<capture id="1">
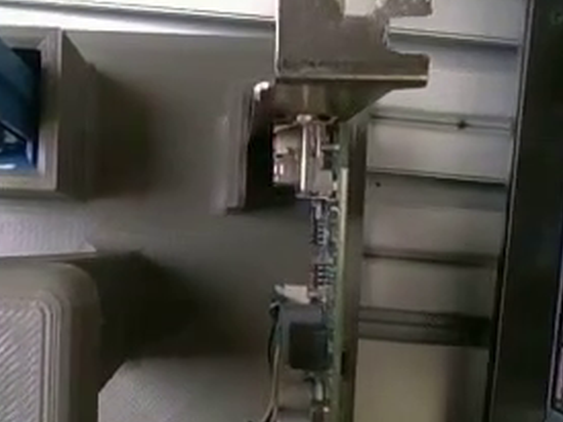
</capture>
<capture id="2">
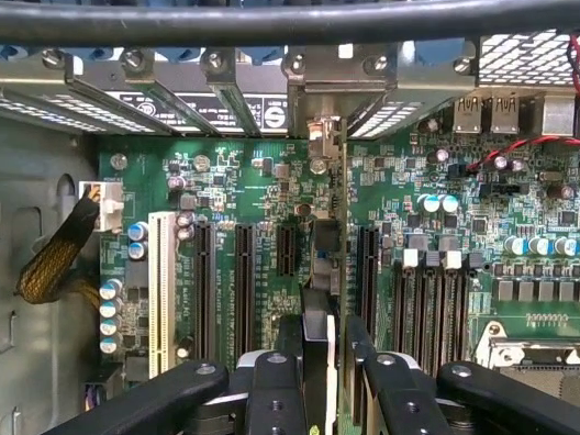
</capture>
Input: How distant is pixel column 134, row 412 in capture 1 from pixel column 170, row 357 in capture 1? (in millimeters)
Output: approximately 19 millimeters
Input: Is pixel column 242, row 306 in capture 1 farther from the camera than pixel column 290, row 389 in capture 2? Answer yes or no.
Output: yes
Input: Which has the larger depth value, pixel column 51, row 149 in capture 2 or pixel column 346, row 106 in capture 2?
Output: pixel column 51, row 149 in capture 2
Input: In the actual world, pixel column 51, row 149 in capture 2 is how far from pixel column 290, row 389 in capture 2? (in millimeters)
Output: approximately 155 millimeters
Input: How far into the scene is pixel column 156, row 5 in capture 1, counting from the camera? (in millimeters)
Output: approximately 237 millimeters
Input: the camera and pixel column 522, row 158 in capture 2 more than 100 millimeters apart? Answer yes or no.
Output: yes
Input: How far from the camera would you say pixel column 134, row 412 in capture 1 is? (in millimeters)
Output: approximately 223 millimeters
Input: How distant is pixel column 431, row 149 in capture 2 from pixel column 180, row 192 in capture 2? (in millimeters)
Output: approximately 128 millimeters
